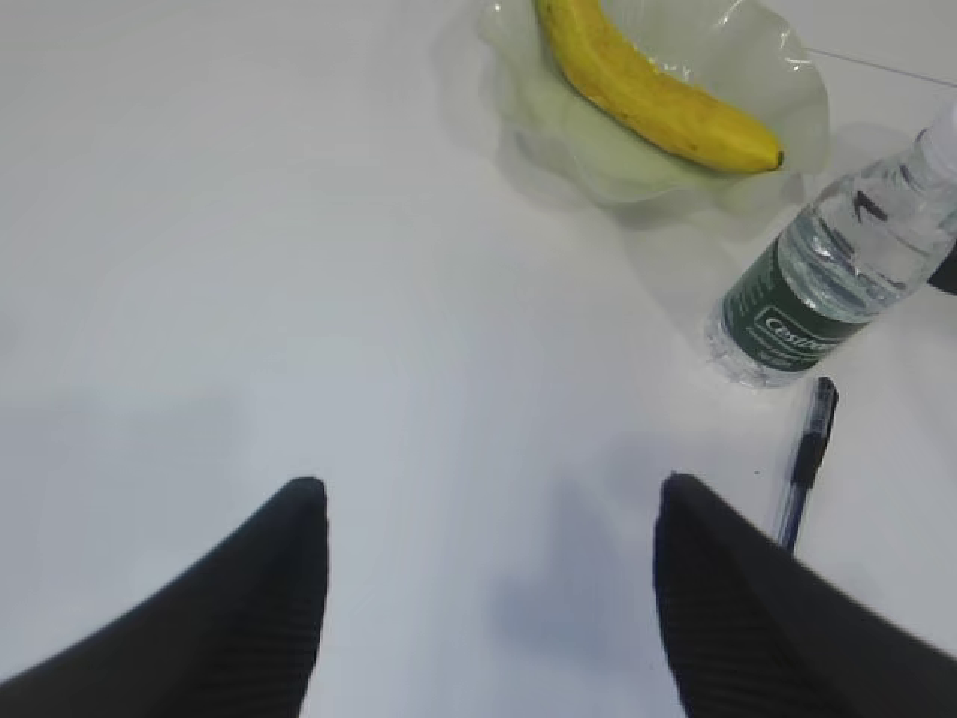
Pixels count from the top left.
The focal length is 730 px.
Suppose two grippers wait at opposite side edges of the image. Which one, right or left, has the longer reach to the banana?
Left
Which side of the banana do I put my fingers on to slide it farther from the gripper, right or left, in the camera view?
Left
Compared with the left side of the image, does the right side show less or more of the bottle seen at (859, 250)?
More
To approach the bottle seen at (859, 250) from its side facing away from the gripper, should you come in from the left or right, in the camera's view?
Right
If every pixel's y were replaced by height minus y, which side would the white cap seen at (938, 142) land on, right or left?
Right
After flipping this image so left swaps with right, is the white cap seen at (938, 142) on the left or right?
Left
